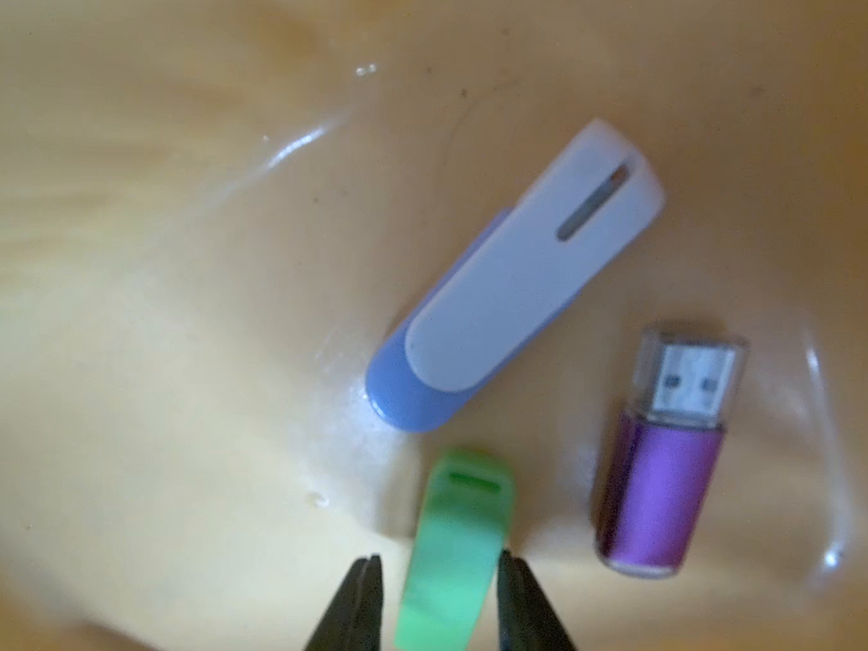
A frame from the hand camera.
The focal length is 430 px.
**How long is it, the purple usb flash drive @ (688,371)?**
Estimated 0.047 metres.

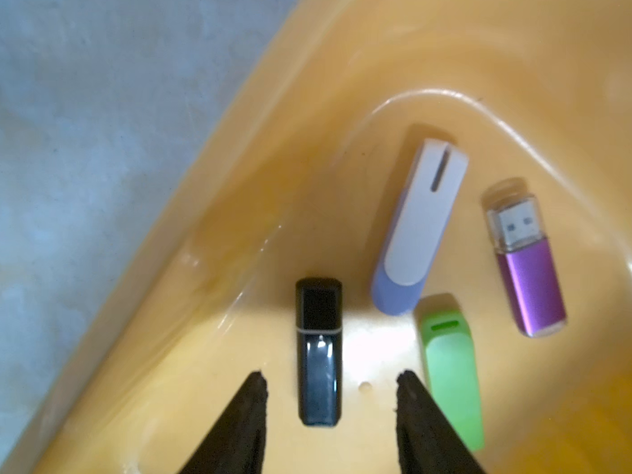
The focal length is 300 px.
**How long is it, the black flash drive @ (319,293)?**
Estimated 0.054 metres.

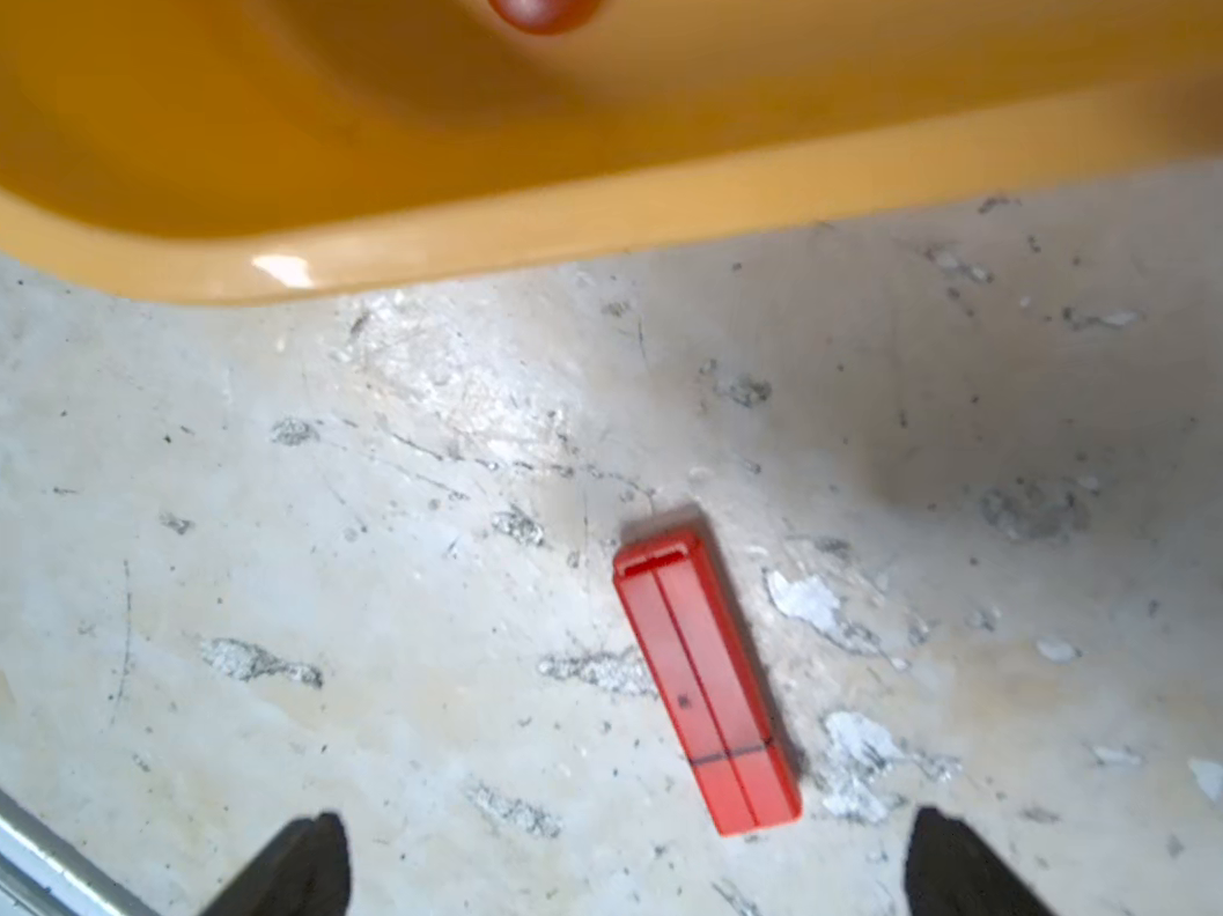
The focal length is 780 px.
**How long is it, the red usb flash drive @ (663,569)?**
Estimated 0.055 metres.

